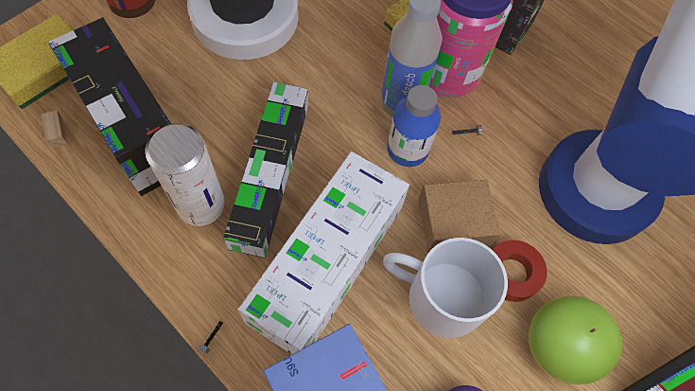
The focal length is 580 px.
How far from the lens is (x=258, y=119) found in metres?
0.694

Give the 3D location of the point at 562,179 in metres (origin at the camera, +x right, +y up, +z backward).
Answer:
(0.235, 0.017, -0.639)

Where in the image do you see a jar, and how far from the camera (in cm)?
(469, 26), 59.9 cm

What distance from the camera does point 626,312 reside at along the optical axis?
0.616 m

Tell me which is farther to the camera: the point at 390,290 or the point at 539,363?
the point at 390,290

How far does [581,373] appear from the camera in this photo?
1.731 ft

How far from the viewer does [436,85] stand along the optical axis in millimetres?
700

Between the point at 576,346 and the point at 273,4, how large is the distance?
0.517 meters

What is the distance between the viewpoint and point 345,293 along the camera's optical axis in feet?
1.958

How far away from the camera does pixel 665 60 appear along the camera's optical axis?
45.1 cm

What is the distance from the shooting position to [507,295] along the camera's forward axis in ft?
1.976

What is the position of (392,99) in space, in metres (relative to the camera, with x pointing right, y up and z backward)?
(0.053, 0.110, -0.674)

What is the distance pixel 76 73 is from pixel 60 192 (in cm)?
13.6

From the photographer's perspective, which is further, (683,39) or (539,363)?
(539,363)

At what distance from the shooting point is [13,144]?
5.539 ft

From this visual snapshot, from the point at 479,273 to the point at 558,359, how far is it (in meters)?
0.114

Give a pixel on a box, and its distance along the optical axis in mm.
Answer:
(112, 97), 591 mm

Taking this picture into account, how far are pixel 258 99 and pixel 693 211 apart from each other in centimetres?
52.4
